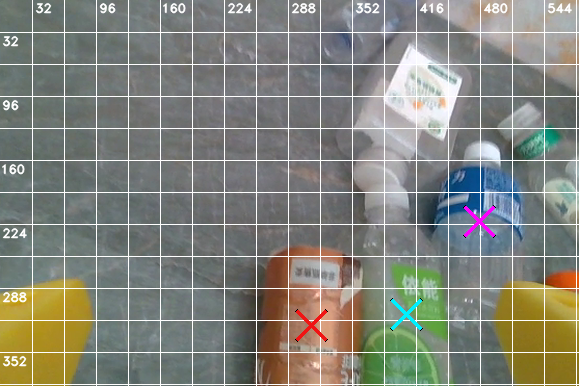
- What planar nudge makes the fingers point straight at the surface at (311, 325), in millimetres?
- 10 millimeters to the right, 104 millimeters down
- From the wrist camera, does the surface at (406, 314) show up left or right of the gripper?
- right
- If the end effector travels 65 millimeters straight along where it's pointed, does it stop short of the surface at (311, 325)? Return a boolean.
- true
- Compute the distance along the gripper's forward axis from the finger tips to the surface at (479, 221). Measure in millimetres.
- about 177 millimeters
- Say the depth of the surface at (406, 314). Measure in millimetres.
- about 238 millimeters
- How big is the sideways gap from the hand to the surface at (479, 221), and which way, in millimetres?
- 136 millimeters to the right
